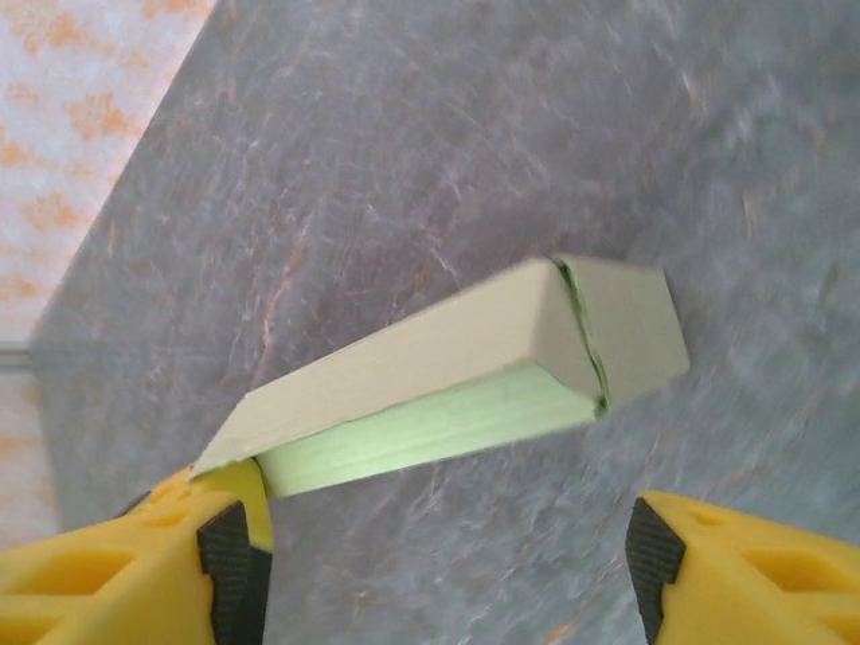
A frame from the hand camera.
offset from gripper axis to the part-folded pale green paper box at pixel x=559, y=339 ... right: 2.8 cm / up: 1.5 cm
fingers to the part-folded pale green paper box forward along the tool axis ... 3.8 cm
